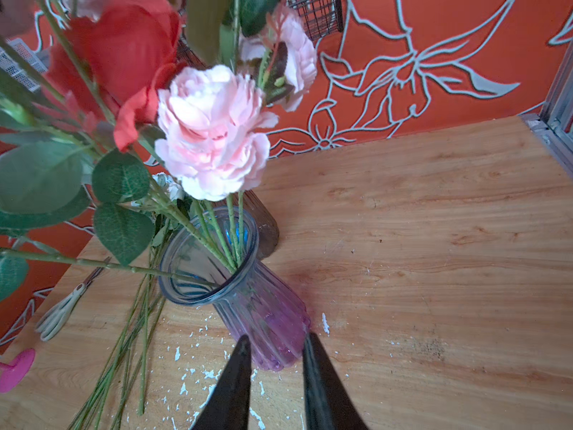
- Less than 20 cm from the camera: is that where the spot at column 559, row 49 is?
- no
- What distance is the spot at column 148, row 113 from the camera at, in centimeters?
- 13.1 cm
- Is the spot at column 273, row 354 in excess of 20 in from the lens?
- no
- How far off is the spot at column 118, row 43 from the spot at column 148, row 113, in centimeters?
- 3.6 cm
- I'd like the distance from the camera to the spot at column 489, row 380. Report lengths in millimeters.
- 280 mm
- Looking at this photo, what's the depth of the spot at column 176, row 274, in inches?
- 8.9 in
